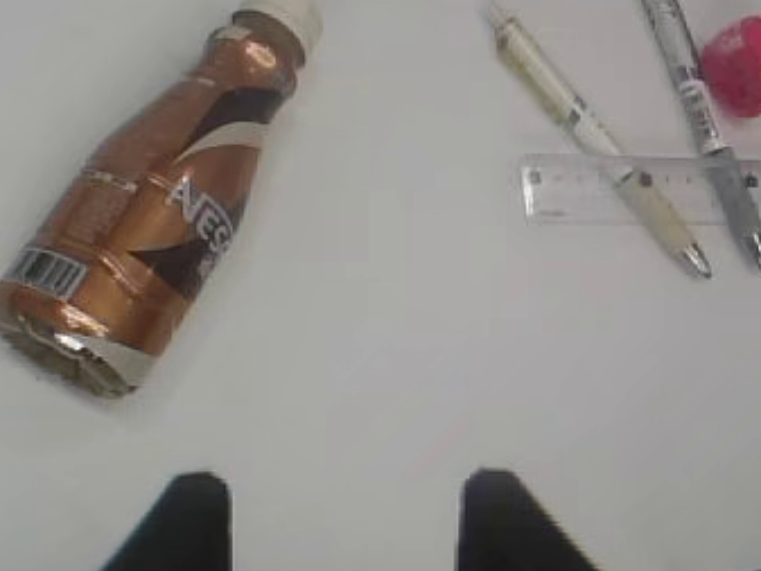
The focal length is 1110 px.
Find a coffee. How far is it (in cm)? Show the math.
Pixel: (159, 190)
Opposite edges: (107, 138), (239, 225)
Apparent span = sqrt((239 - 107)**2 + (225 - 138)**2) = 158 px
Physical span ~ 5.4 cm
Distance from the camera = focal length * physical span / apparent span = 1110 * 5.4 / 158 = 37.9 cm
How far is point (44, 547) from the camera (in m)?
0.379
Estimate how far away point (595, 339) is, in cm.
45.1
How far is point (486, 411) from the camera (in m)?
0.431
